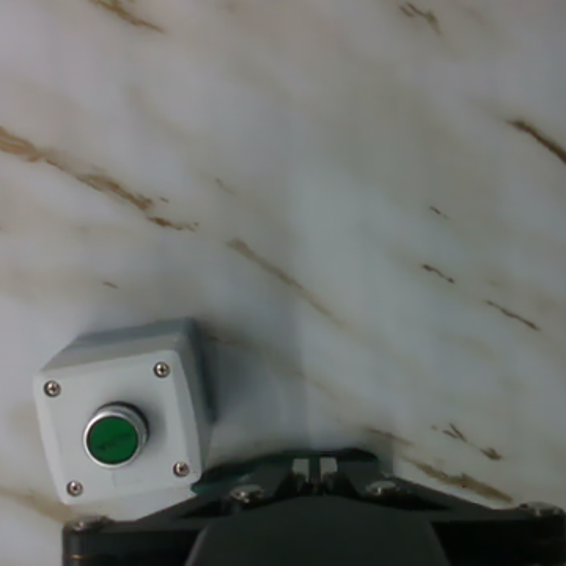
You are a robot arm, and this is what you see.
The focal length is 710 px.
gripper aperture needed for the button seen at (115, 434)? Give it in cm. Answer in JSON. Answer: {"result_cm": 2.9}
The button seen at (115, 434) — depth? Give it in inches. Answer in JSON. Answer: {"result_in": 12.7}
